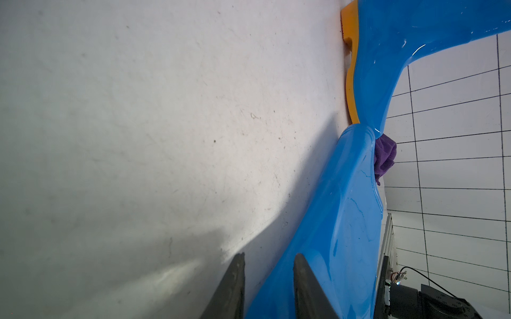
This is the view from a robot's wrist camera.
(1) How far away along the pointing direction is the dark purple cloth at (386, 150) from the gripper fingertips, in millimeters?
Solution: The dark purple cloth at (386, 150) is 283 mm ahead.
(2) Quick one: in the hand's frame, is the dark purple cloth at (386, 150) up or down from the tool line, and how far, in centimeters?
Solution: The TCP, moving up or down in the gripper's own frame to center on the dark purple cloth at (386, 150), needs to go 7 cm down.
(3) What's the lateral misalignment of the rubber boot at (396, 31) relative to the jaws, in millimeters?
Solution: Best guess: 209 mm right.
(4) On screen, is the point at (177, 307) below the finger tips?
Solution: Yes.
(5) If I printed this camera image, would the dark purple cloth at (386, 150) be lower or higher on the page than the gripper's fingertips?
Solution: The dark purple cloth at (386, 150) is higher in the camera image.
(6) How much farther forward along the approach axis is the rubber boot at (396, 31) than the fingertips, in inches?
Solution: About 11 in along the axis.
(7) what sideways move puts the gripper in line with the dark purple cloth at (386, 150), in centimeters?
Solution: Should be 26 cm right.
